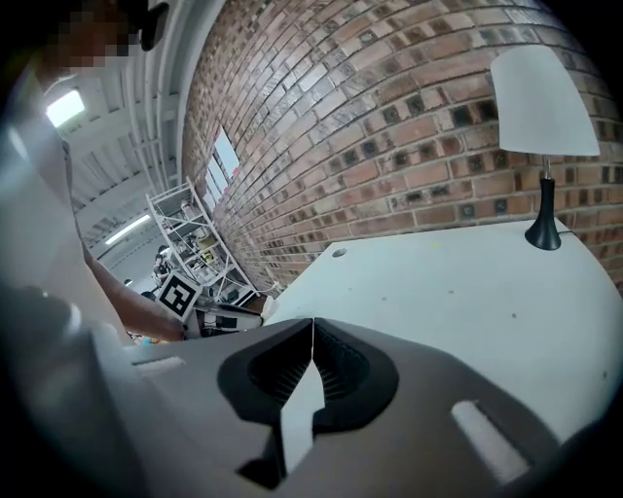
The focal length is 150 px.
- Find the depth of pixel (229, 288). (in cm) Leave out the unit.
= 223.3
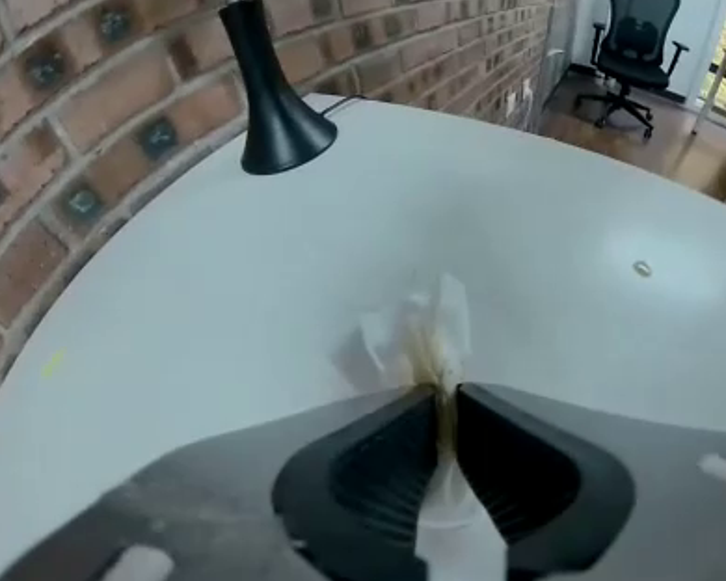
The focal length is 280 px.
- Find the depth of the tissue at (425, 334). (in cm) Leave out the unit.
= 13.2
